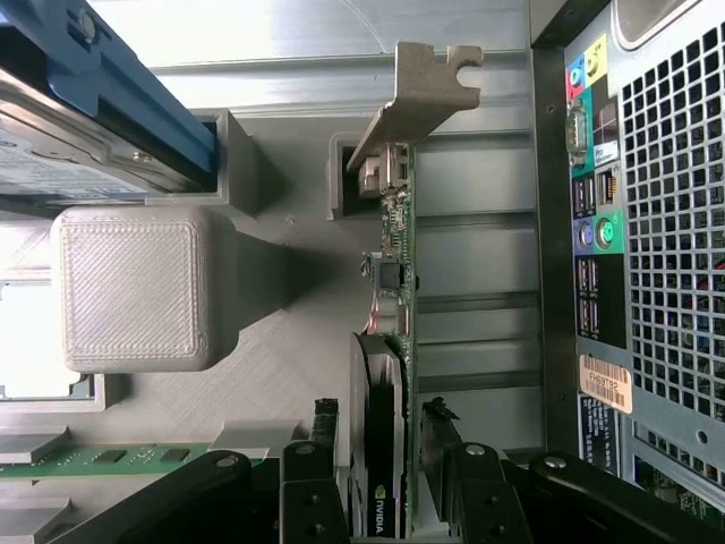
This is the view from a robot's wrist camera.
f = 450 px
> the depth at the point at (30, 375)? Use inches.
About 7.7 in
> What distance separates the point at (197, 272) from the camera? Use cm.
About 7.3 cm
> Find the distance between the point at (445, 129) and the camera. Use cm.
About 21.9 cm
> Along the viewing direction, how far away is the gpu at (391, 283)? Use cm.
About 14.2 cm
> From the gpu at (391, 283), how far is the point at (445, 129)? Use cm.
About 11.2 cm
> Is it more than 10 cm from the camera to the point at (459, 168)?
Yep
